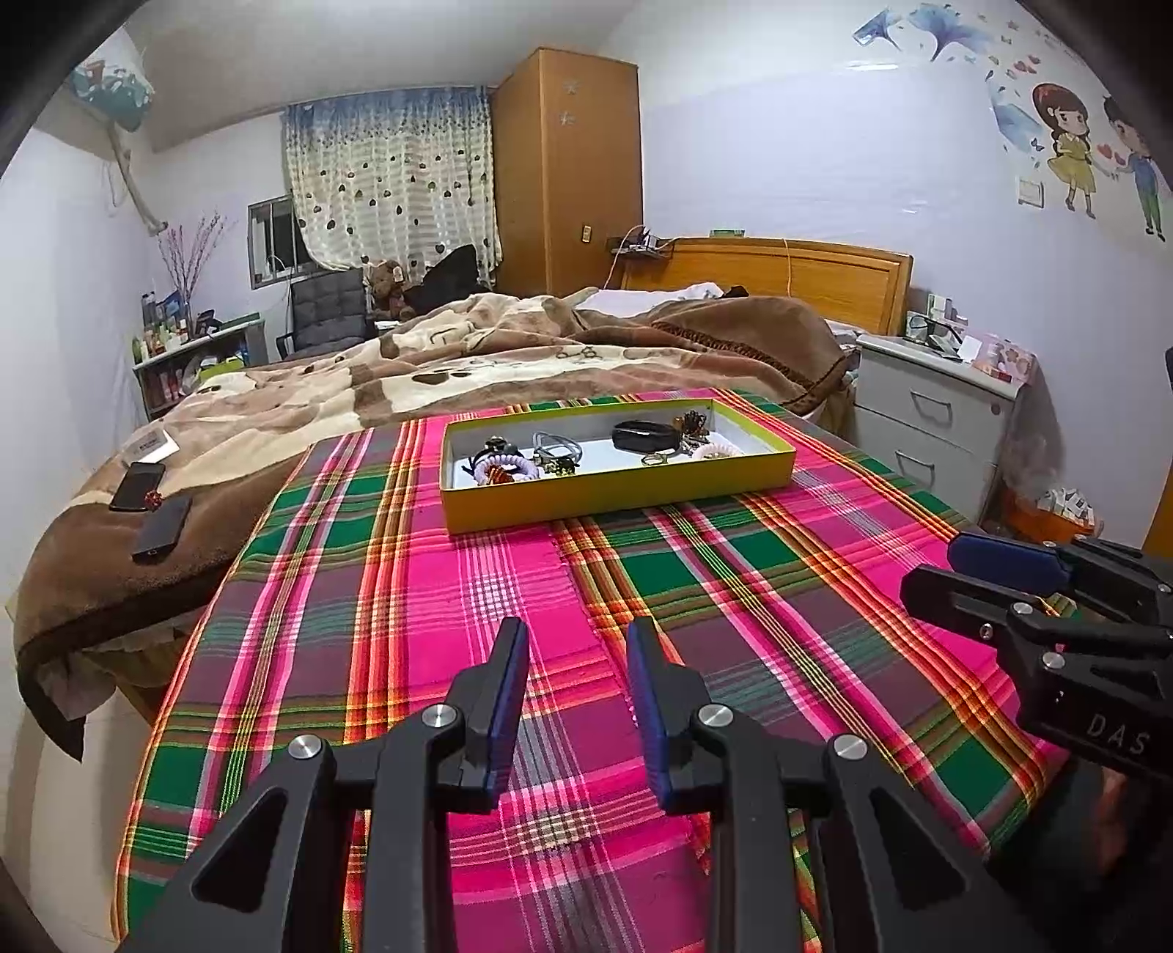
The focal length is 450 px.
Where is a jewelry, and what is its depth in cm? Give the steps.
Location: (511, 465)
Edge pixels: (474, 471), (534, 465)
Size in the image = √((534 − 474)² + (471 − 465)²) = 60 px
True size ≈ 5.0 cm
Depth = focal length × true size / size in the image = 450 × 5.0 / 60 = 37.5 cm
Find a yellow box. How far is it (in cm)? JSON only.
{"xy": [767, 465], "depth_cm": 33.9}
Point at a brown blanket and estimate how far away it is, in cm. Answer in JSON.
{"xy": [242, 432], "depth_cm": 63.8}
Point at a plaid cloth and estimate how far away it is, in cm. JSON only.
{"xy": [344, 620], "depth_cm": 22.6}
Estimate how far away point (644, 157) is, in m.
1.803
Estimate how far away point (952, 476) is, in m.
0.721
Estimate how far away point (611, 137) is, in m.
1.705
